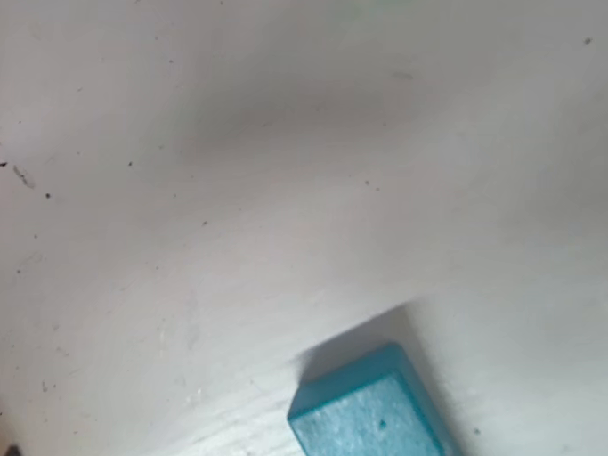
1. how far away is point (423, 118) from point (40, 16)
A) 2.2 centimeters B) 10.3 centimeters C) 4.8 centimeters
B
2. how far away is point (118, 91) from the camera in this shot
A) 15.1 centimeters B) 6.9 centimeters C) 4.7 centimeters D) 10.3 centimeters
A
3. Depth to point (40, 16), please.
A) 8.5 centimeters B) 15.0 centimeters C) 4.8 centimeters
B
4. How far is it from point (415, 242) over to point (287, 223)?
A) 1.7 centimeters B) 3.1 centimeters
B
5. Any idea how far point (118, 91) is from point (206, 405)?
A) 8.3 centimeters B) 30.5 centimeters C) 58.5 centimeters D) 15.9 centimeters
A
